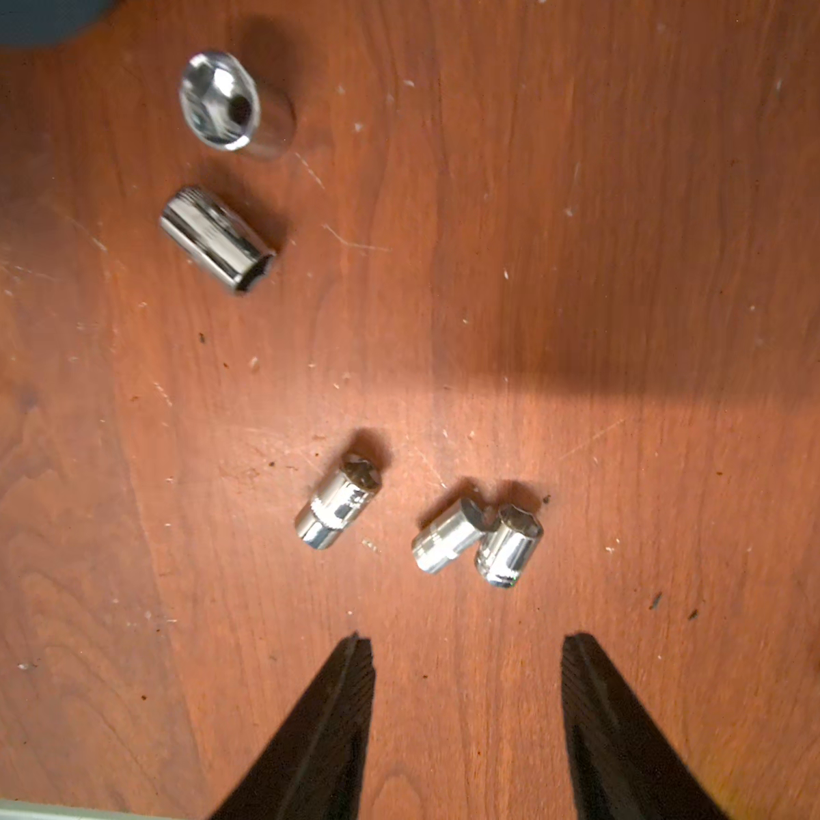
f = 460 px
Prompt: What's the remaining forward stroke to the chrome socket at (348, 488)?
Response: 54 millimeters.

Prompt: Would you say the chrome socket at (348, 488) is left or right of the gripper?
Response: Left.

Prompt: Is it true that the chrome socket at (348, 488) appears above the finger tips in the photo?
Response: Yes.

